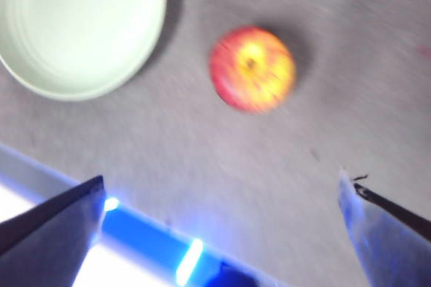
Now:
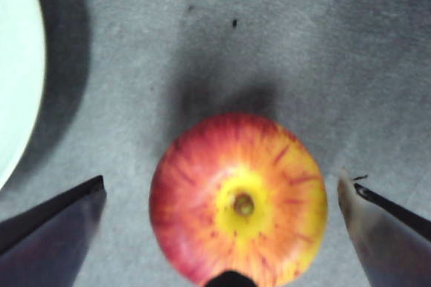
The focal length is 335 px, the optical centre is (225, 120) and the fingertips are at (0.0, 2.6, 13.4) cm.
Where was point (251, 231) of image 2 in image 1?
[254, 75]
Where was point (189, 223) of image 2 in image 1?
[226, 68]
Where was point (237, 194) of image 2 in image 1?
[249, 59]
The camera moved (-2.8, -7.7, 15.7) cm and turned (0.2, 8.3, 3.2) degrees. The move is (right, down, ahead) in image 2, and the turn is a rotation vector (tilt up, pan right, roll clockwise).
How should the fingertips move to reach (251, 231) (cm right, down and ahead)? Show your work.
In image 1: (254, 75)
Lens distortion: small
Corrected for the turn = (254, 75) rotated by (-0.2, -8.3, -3.2) degrees = (203, 76)
Parallax in y = 76 − 231 = -155 px
Pixels from centre = 76 − 120 = -44 px
Depth = (focal length × move down − pixels from centre × move ahead) ÷ parallax = (335 × (-7.7) − (-44) × 15.7) ÷ (-155) = (-2579.5 − (-690.8)) ÷ (-155) = -1888.7 ÷ (-155) = 12.2 cm
Right of the camera = (x − centre x) × depth ÷ focal length = (251 − 225) × 12.2 ÷ 335 = 0.9 cm
Down from the camera = (y − centre y) × depth ÷ focal length = (231 − 120) × 12.2 ÷ 335 = 4.0 cm
From the fingertips = (right, down, depth) − fingertips = (0.9, 4.0, 12.2) − (0.0, 2.6, 13.4) = (0.9, 1.4, -1.2) cm
Is that point where the fingertips would close? yes
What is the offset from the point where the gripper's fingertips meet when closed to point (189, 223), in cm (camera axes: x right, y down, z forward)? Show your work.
In image 1: (226, 68)
Lens distortion: small
Corrected for the turn = (226, 68) rotated by (-0.2, -8.3, -3.2) degrees = (174, 70)
Parallax in y = 70 − 223 = -153 px
Pixels from centre = 70 − 120 = -50 px
Depth = (focal length × move down − pixels from centre × move ahead) ÷ parallax = (335 × (-7.7) − (-50) × 15.7) ÷ (-153) = (-2579.5 − (-785)) ÷ (-153) = -1794.5 ÷ (-153) = 11.7 cm
Right of the camera = (x − centre x) × depth ÷ focal length = (189 − 225) × 11.7 ÷ 335 = -1.3 cm
Down from the camera = (y − centre y) × depth ÷ focal length = (223 − 120) × 11.7 ÷ 335 = 3.6 cm
From the fingertips = (right, down, depth) − fingertips = (-1.3, 3.6, 11.7) − (0.0, 2.6, 13.4) = (-1.3, 1.0, -1.7) cm
Is that point where the fingertips would close? yes
